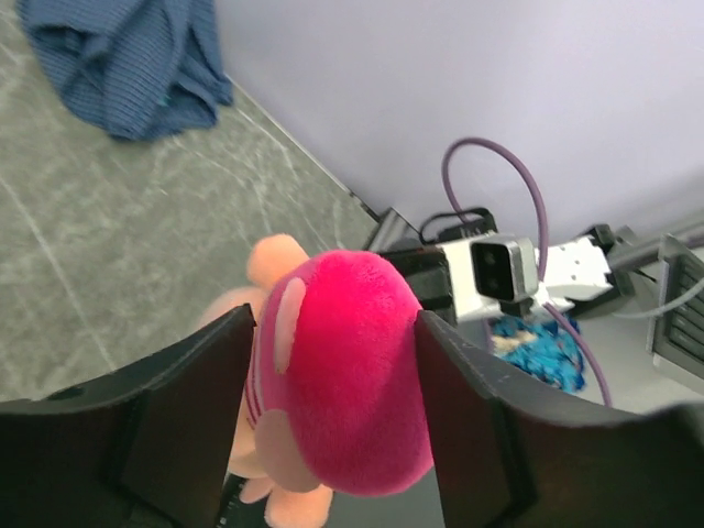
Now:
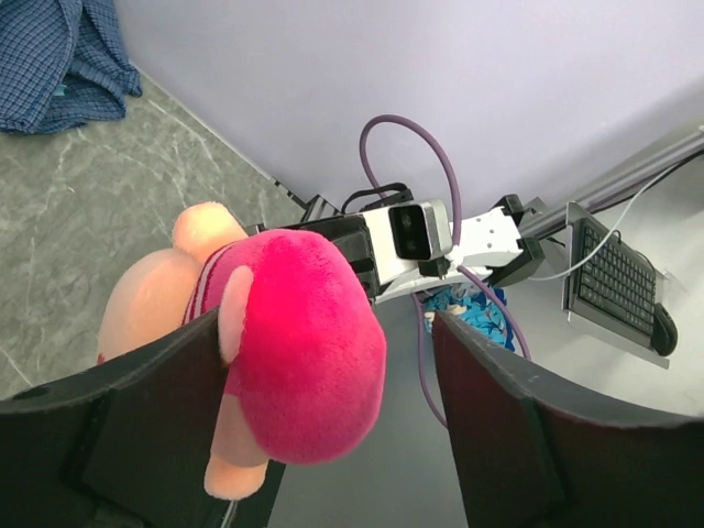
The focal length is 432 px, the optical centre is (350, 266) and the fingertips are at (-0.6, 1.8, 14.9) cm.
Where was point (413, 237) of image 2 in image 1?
[495, 275]
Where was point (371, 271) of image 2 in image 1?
[449, 307]
